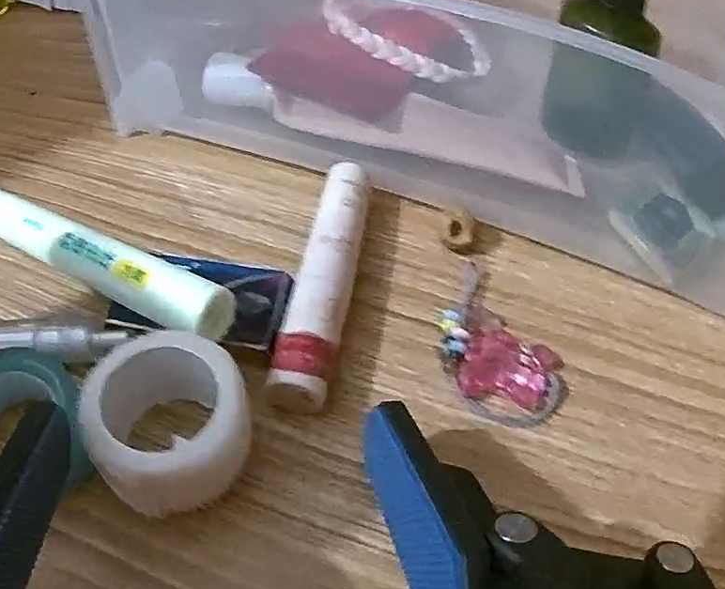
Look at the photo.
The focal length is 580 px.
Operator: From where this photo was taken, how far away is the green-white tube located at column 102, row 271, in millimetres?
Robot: 141 millimetres
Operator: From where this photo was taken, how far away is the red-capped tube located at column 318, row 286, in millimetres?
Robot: 152 millimetres
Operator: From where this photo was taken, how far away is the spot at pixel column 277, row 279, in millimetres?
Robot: 162 millimetres
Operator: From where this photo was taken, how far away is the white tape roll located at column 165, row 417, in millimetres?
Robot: 140 millimetres
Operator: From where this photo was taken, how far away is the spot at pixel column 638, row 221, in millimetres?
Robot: 164 millimetres
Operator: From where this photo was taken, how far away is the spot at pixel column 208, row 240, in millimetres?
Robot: 180 millimetres
